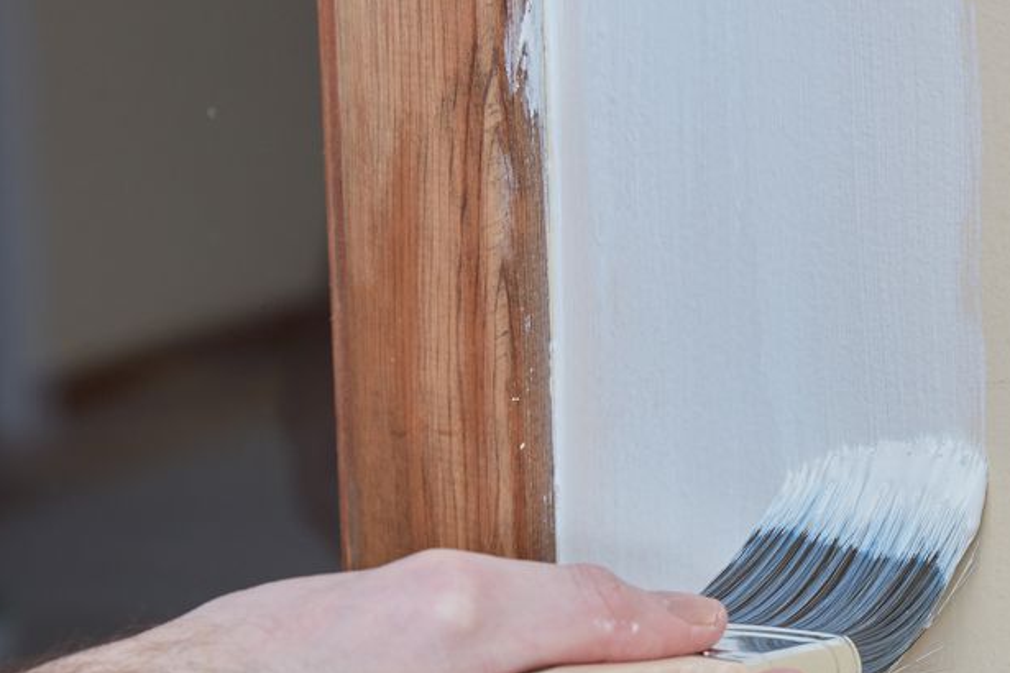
what length is the paintbrush bristles
In millimetres, please.
=> About 80 mm
How broad is the paintbrush bristles? In millimetres, please.
=> About 56 mm
